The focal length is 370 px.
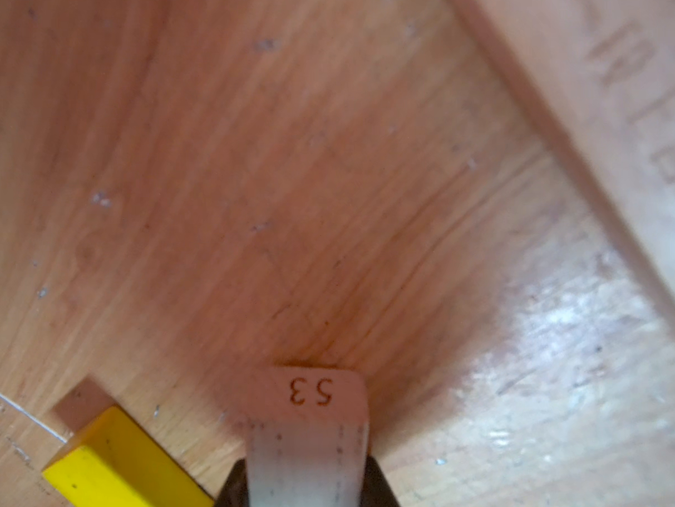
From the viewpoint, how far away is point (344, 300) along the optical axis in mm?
78

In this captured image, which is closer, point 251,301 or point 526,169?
point 526,169

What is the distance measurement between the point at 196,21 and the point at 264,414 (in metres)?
0.067

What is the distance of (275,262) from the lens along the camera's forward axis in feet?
0.255

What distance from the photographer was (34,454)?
0.423 feet

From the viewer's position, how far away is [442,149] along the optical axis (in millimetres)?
63

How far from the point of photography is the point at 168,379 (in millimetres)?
98

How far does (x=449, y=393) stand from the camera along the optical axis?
3.24 inches

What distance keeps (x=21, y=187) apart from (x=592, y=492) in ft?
0.474

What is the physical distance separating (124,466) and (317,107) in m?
0.103

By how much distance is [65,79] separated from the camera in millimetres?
71

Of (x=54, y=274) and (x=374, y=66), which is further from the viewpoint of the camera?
(x=54, y=274)

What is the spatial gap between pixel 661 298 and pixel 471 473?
0.053 meters

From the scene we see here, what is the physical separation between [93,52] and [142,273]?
0.143 feet

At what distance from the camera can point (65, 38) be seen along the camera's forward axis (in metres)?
0.067

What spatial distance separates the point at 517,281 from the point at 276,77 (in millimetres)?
54

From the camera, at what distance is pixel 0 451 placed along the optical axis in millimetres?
134

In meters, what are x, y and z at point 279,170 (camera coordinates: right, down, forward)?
(-0.011, -0.014, 0.070)

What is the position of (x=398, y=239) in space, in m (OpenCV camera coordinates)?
(0.011, -0.002, 0.071)

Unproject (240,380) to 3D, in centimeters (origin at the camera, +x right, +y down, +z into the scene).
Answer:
(-2.5, 3.0, 9.3)
